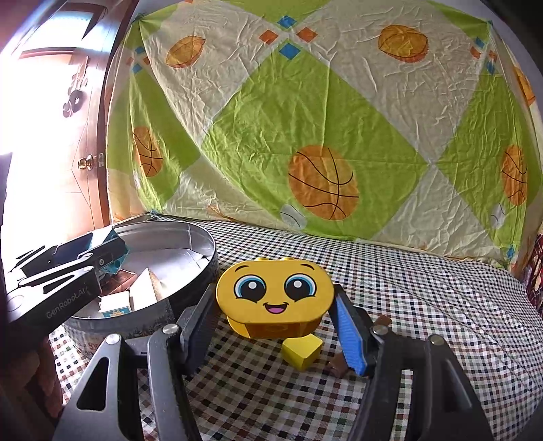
The distance from the camera to the surface at (283,408) is 12.5 centimeters.
From the lens, the checked cloth near (424,305) is about 23.7 centimeters away.
Of the small yellow cube near (302,349) and the yellow smiley-face block near (275,295), the more distant from the viewpoint is the small yellow cube.
Comparing the surface at (279,192) with the surface at (241,410), the object at greater depth is the surface at (279,192).
Looking at the surface at (239,207) and the surface at (410,195), the camera sits closer to the surface at (410,195).
For the surface at (373,288) versus the surface at (217,223), the deeper object is the surface at (217,223).
Taking depth into account, the checked cloth near (424,305) and the yellow smiley-face block near (275,295) are 27.2 centimeters apart.
